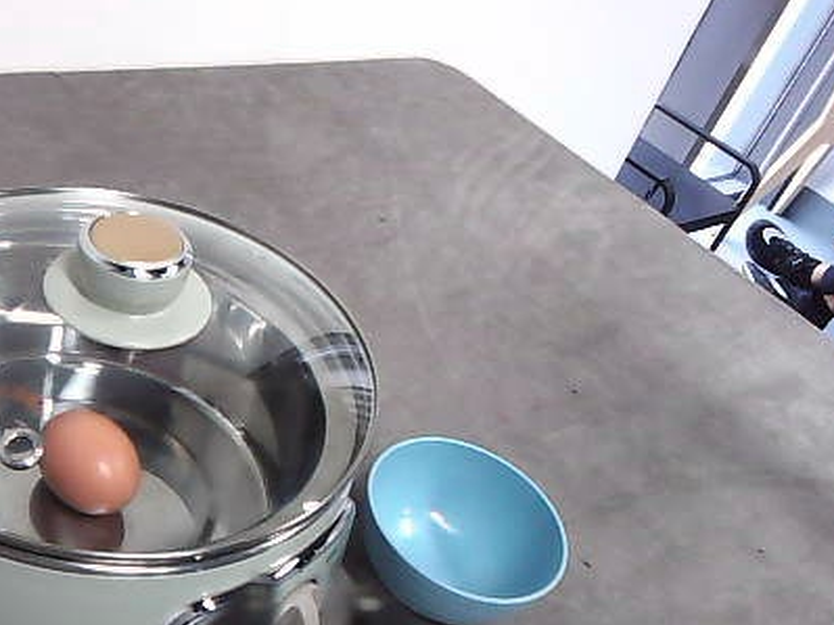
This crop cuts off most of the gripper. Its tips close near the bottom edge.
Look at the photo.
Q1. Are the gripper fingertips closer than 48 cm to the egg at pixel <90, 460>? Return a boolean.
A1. true

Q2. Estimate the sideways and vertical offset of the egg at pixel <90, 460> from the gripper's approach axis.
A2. 10.3 cm to the left; 10.3 cm down

